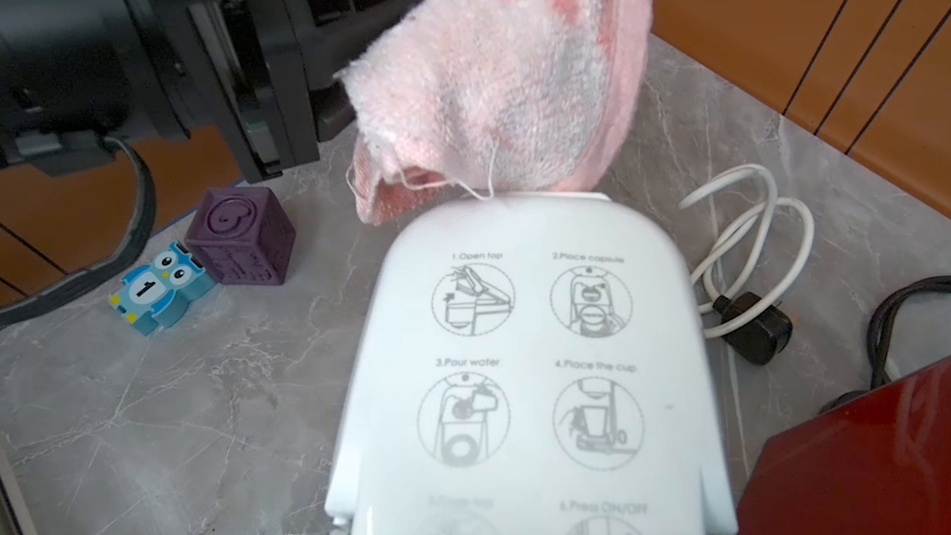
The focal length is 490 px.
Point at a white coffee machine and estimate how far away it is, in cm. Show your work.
Location: (539, 380)
Edge pixels: (328, 490), (731, 490)
Size in pixels = 731 − 328 = 403 px
Physical size ≈ 9.4 cm
Depth = focal length × physical size ÷ size in pixels = 490 × 9.4 ÷ 403 = 11.4 cm
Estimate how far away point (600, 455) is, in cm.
11.6
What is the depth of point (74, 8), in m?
0.118
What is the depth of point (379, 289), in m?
0.140
